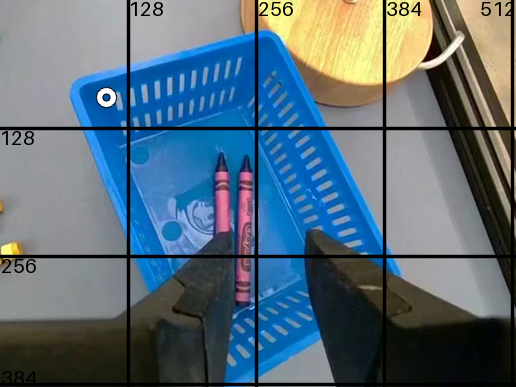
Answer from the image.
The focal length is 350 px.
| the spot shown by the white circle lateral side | left |
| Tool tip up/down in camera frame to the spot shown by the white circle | up |
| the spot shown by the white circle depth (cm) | 17.3 |
